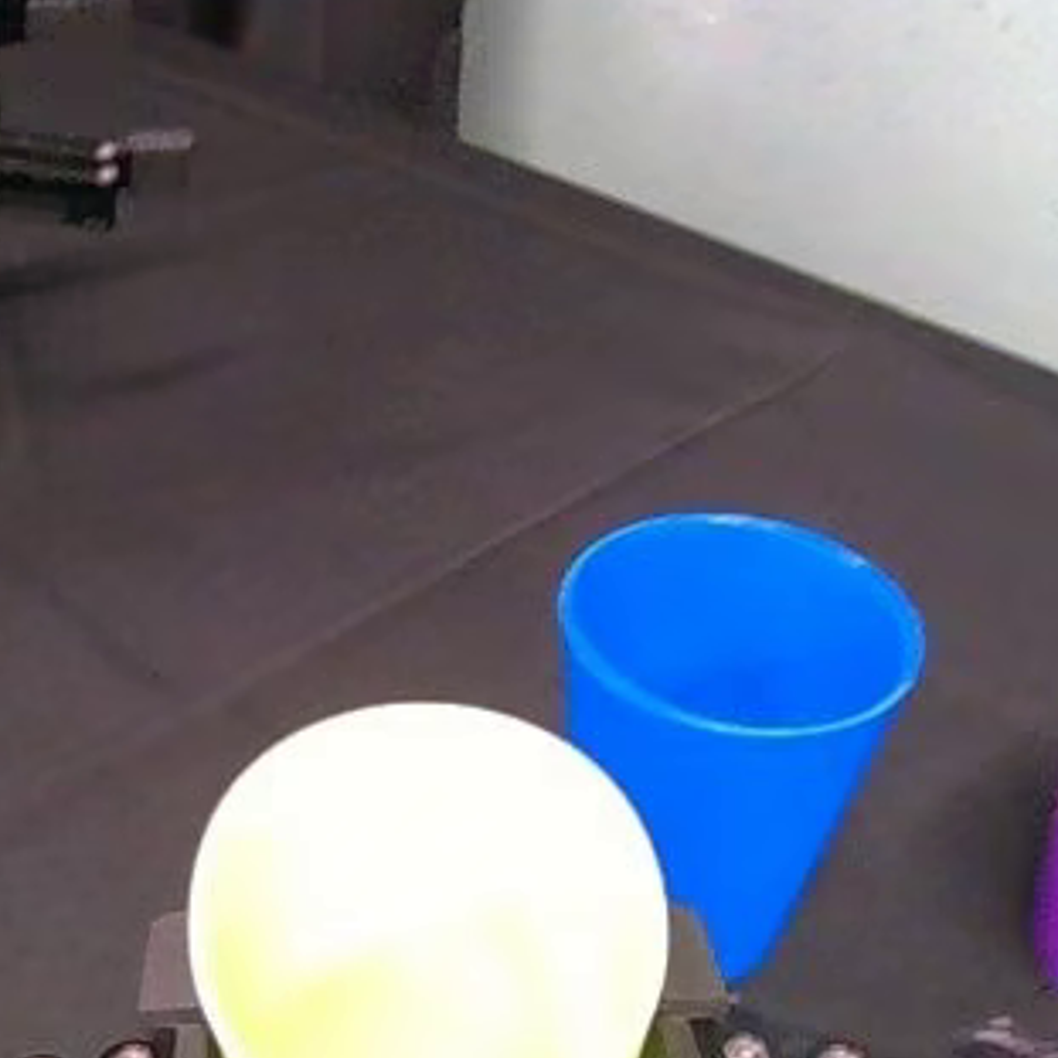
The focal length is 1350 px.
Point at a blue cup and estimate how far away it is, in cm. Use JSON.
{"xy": [746, 658], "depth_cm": 28.1}
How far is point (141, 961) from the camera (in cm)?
28.0
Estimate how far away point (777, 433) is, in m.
0.452
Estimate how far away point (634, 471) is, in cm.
43.4
